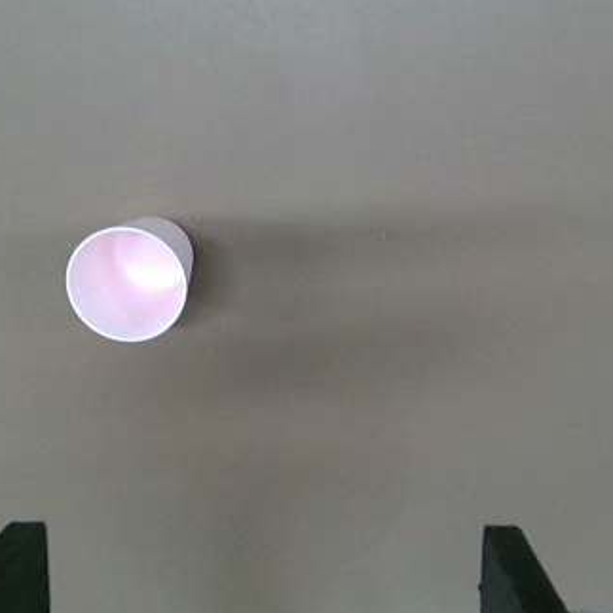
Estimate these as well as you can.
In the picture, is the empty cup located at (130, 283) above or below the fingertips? above
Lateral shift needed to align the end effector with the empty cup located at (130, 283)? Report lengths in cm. left by 12.6
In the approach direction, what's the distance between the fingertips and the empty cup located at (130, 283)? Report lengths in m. 0.376
